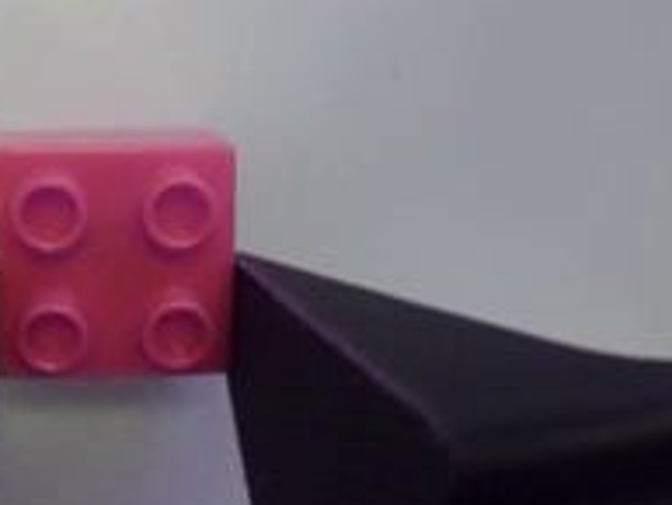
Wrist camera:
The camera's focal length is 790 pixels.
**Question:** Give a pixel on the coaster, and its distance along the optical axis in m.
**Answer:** I don't see a coaster.

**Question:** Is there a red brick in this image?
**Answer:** Yes

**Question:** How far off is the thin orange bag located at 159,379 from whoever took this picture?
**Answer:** I can't find the thin orange bag in this picture.

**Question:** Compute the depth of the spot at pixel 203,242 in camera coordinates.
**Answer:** The spot at pixel 203,242 is at a depth of 0.099 m.

